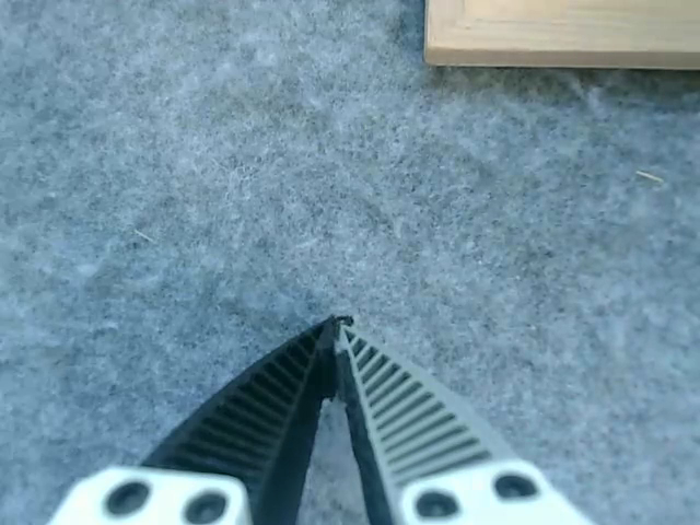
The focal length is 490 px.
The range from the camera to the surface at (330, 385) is 5 inches.
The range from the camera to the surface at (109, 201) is 5 inches.
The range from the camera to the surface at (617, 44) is 5 inches.
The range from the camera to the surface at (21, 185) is 6 inches.
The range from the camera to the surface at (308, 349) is 5 inches.
